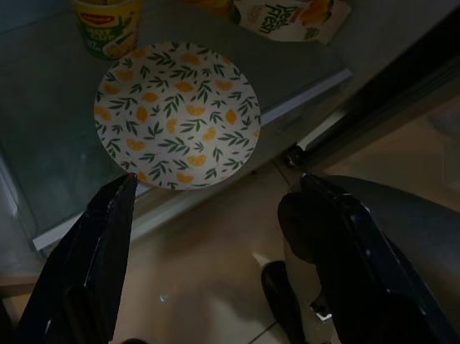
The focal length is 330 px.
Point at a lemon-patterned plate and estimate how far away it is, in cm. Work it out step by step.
Pixel: (178, 111)
Opposite edges: (95, 115), (259, 115)
Span in the image = 259 - 95 = 164 px
Physical span ~ 14.0 cm
Depth = focal length * physical span / span in the image = 330 * 14.0 / 164 = 28.2 cm
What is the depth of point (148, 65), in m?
0.292
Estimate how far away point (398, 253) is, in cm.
7.3
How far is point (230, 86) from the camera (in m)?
0.302
